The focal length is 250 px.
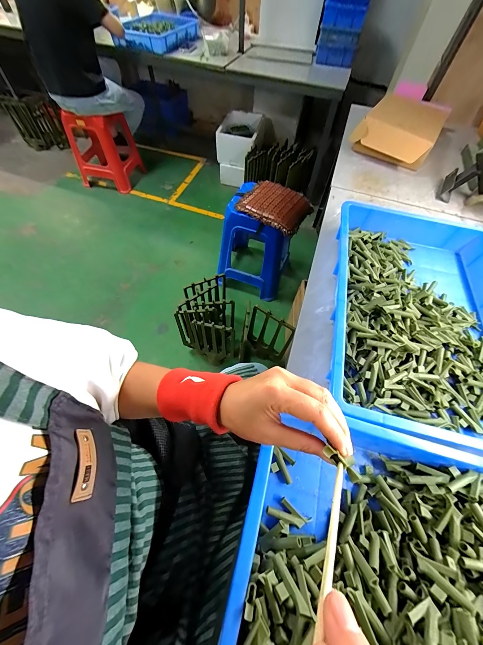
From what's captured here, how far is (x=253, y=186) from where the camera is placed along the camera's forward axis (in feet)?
4.052

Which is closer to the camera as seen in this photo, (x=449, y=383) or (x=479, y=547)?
(x=479, y=547)

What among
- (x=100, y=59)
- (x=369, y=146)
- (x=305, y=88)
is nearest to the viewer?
(x=369, y=146)

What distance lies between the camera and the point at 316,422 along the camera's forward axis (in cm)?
21.2

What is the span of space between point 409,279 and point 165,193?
1.867 meters

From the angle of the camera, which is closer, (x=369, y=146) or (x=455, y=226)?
(x=455, y=226)

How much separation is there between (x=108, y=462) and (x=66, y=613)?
9.8cm

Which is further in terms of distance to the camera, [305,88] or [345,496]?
[305,88]

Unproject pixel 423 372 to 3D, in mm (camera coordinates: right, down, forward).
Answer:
(331, 91, 448)

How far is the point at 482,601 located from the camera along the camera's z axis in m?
0.278

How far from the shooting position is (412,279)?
23.83 inches

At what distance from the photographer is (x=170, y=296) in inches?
61.70

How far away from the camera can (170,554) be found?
34.9 cm

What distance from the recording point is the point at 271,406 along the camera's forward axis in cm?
22.3

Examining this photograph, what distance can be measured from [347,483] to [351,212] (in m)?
0.618

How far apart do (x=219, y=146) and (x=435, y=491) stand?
2.052 meters

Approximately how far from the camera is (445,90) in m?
1.097

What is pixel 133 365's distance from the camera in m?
0.349

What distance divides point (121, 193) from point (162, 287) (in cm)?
95.5

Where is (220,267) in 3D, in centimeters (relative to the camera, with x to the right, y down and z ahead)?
(-11.5, -29.9, 133.8)

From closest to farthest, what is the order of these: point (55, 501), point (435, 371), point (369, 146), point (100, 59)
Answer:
point (55, 501) < point (435, 371) < point (369, 146) < point (100, 59)

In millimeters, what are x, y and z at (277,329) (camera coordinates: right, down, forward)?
(154, 30, 1044)

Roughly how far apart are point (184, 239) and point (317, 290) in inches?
52.34
